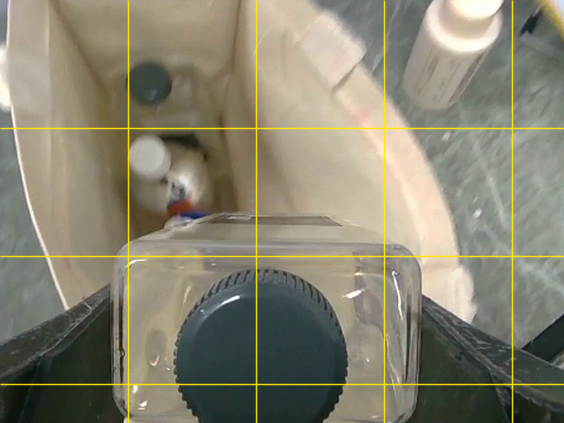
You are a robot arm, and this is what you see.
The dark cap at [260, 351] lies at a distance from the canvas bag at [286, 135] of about 12.5 in.
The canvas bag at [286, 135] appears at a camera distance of 15.5 in.
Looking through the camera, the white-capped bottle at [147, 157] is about 15.2 in away.
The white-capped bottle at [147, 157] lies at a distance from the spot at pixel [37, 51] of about 5.0 in.
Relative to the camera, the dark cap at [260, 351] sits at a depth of 3.4 in.
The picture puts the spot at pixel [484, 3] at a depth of 16.7 in.
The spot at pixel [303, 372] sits 3.4 in from the camera.
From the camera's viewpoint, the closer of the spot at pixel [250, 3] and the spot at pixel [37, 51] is the spot at pixel [37, 51].
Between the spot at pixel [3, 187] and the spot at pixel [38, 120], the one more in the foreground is the spot at pixel [38, 120].
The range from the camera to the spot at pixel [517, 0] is 23.7 in.
